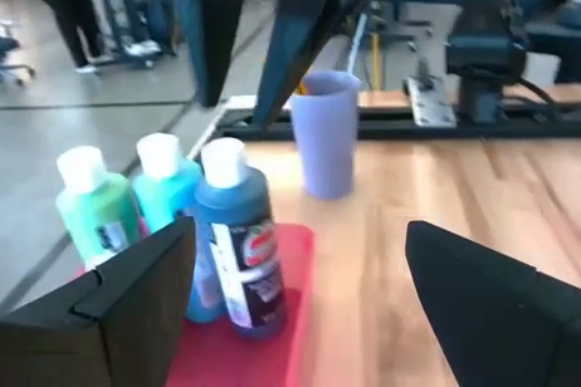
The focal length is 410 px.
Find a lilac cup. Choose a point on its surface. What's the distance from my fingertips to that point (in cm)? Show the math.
Where the fingertips would meet: at (303, 235), depth ≈ 11.0 cm
Lilac cup: at (325, 108), depth ≈ 41.1 cm
Forward = object depth - fingertip depth = 41.1 - 11.0 = 30.1 cm
Right of the fingertips ≈ 5.0 cm
Down from the fingertips ≈ -7.5 cm
Distance = √(forward² + right² + down²) = √(30.1² + 5.0² + (-7.5)²) = 31.4 cm
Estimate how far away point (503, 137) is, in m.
0.534
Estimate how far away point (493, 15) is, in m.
0.467
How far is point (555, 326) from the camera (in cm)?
5.9
